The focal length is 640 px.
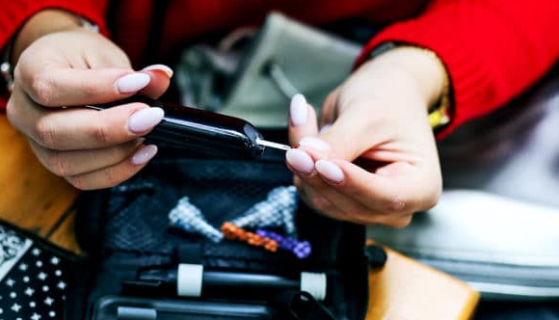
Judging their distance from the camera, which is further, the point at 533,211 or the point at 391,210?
the point at 533,211

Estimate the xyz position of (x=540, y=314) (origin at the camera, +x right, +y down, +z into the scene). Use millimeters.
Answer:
(311, 185, 785)

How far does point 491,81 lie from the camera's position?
2.16 feet

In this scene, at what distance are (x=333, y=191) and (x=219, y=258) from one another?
0.36 feet

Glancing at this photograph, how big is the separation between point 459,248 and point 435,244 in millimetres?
27

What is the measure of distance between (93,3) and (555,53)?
0.50m

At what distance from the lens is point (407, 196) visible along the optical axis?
1.74 feet

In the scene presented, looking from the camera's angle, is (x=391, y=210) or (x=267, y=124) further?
(x=267, y=124)

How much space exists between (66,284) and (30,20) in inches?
9.8

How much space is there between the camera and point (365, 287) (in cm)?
51

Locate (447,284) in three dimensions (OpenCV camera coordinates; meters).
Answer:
(0.14, 0.10, 0.55)

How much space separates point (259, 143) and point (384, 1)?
38cm

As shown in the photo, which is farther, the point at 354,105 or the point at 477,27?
the point at 477,27

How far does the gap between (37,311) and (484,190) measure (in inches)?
19.7

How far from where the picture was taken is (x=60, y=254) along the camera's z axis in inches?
20.9

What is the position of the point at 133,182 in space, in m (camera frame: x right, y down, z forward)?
(-0.13, 0.02, 0.56)

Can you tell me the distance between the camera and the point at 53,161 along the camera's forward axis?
19.9 inches

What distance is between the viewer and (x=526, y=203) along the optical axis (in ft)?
2.37

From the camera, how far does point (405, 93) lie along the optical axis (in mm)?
574

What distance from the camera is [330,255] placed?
0.53 m

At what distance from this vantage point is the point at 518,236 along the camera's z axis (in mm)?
702
